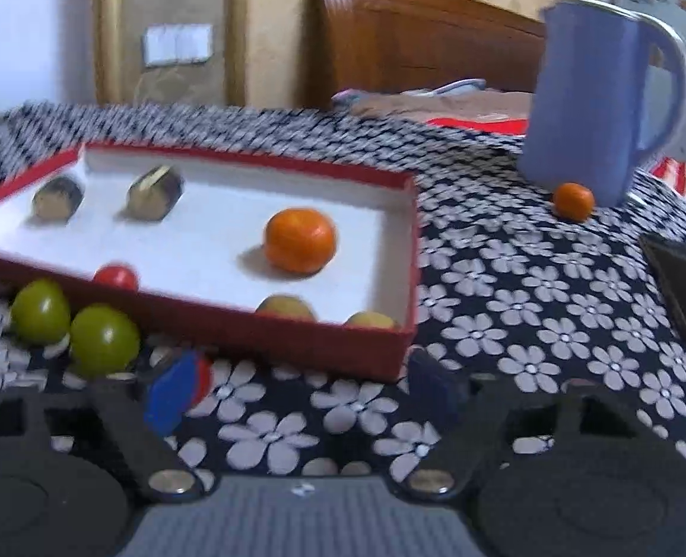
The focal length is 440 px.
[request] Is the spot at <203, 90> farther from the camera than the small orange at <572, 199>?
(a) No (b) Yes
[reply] b
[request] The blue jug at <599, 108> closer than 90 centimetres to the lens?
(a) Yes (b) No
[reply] a
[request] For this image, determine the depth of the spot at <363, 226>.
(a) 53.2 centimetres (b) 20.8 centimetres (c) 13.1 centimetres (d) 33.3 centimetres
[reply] d
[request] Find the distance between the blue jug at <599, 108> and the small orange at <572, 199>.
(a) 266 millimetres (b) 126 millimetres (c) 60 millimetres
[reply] b
